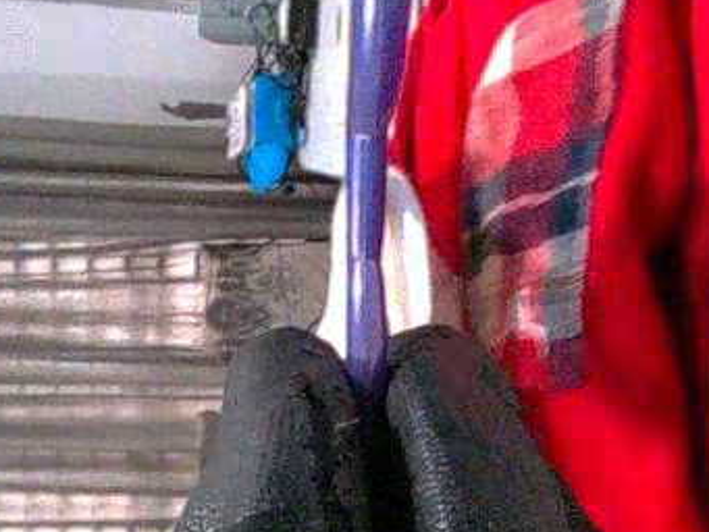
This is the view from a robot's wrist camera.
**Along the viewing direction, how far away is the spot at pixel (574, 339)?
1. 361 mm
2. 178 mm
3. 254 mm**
2.

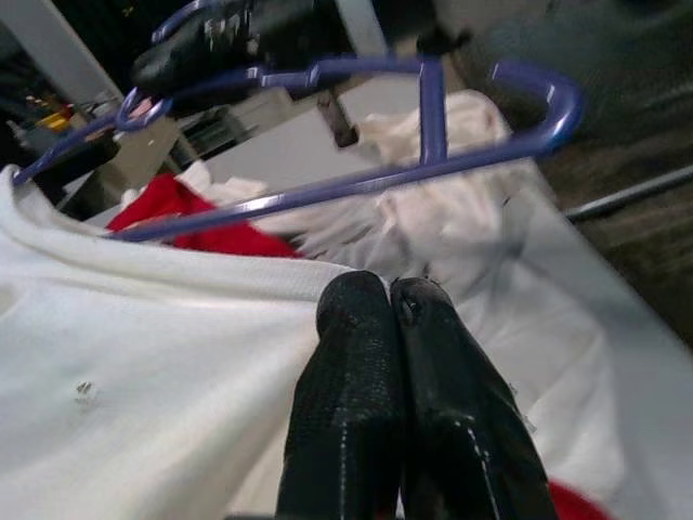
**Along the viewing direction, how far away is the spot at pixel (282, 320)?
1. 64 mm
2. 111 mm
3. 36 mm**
2.

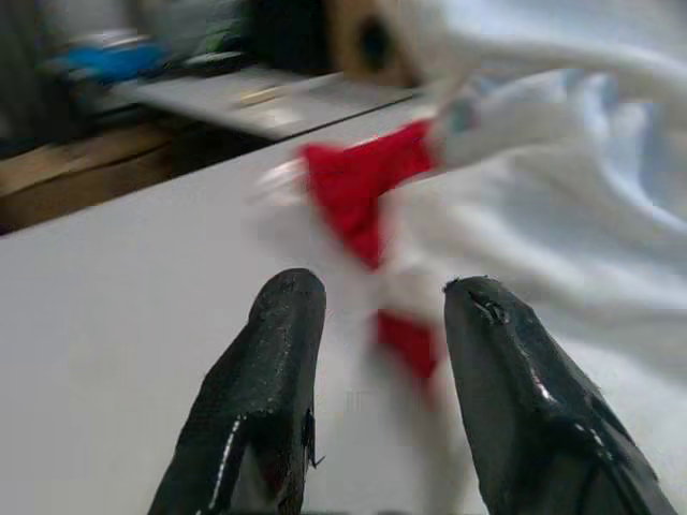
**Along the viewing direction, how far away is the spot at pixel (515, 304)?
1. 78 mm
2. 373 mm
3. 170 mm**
1.

